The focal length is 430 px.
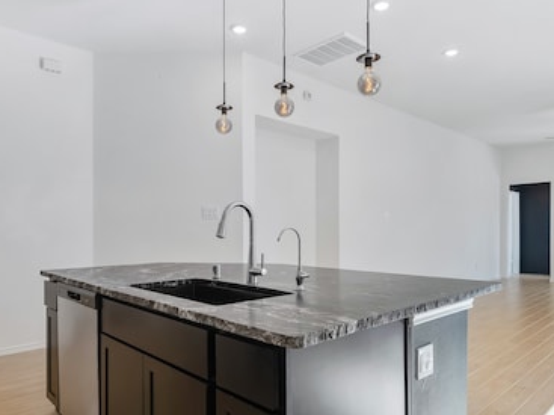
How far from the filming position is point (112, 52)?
4.47 metres

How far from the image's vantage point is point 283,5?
3.57m

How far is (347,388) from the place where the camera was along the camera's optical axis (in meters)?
1.26

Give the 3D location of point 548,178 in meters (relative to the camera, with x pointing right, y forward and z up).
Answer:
(5.87, 9.34, 0.60)

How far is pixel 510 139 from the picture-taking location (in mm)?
9016

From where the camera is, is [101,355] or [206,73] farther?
[206,73]

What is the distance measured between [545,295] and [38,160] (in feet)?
26.0

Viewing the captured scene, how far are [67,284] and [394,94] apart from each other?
506 centimetres

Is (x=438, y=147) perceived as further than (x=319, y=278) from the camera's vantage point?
Yes

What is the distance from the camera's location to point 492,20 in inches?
153

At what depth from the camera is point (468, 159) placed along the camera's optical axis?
8.72 metres

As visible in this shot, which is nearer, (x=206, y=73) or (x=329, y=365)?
(x=329, y=365)

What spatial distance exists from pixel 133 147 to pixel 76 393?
110 inches

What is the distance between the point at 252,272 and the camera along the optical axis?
2187mm

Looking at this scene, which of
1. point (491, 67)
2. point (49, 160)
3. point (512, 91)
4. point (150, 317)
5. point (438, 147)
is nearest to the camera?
point (150, 317)

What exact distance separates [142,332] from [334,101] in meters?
4.54

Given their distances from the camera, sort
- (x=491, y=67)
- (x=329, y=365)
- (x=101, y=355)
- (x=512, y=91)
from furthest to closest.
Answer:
(x=512, y=91) > (x=491, y=67) > (x=101, y=355) > (x=329, y=365)

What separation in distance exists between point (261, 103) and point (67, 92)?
1.98m

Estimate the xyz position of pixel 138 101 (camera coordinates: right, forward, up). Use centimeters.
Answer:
(-145, 447, 109)

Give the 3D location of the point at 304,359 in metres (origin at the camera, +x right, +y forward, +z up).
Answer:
(0.07, 1.14, -0.42)

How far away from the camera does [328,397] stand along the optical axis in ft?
3.95

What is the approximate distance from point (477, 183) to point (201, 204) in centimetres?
679

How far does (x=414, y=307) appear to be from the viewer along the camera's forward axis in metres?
1.39
